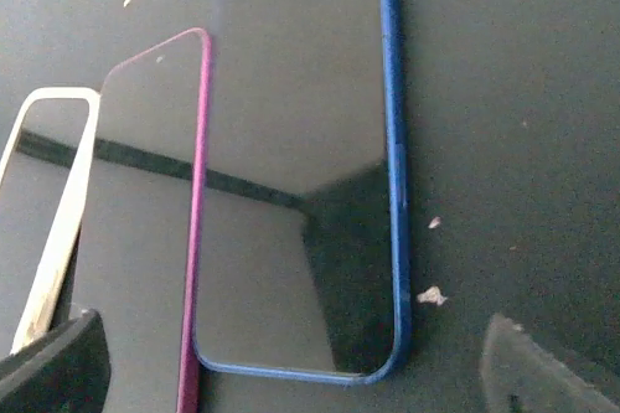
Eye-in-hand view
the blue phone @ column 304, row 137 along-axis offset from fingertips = 2.4 in
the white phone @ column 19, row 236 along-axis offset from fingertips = 4.8 in
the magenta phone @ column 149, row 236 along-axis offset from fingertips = 3.0 in
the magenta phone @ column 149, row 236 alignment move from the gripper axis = 2.1 in to the left and 0.9 in down
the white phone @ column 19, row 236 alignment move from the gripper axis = 5.2 in to the left and 2.1 in down
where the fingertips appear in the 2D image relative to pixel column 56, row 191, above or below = below
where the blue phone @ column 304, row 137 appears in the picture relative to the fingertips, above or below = above
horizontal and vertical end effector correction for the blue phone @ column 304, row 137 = 0.1 in to the right and 0.8 in up
